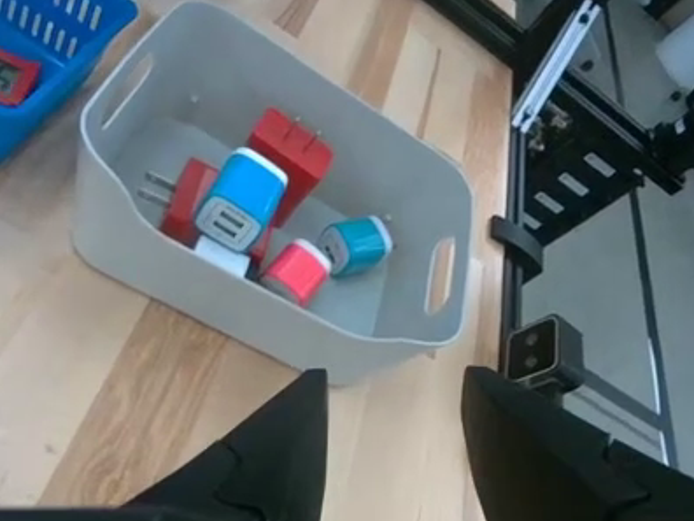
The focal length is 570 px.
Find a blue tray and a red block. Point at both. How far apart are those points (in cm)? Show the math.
Blue tray: at (49, 14), depth ≈ 31.3 cm
Red block: at (283, 139), depth ≈ 31.5 cm
Gap across the image ≈ 14.7 cm
Depth gap = 31.5 - 31.3 = 0.2 cm
Distance = √(gap across the image² + depth gap²) = √(14.7² + 0.2²) = 14.7 cm
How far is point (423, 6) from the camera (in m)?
0.63
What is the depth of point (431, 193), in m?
0.36
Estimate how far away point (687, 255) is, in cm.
293.4
